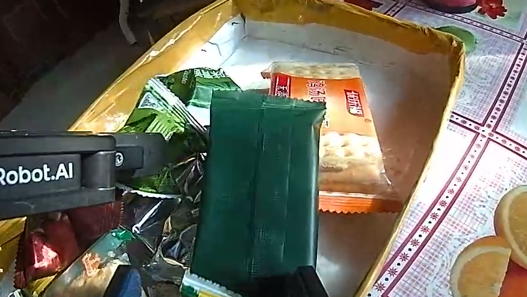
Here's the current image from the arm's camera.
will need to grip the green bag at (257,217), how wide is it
45 millimetres
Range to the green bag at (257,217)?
136 millimetres
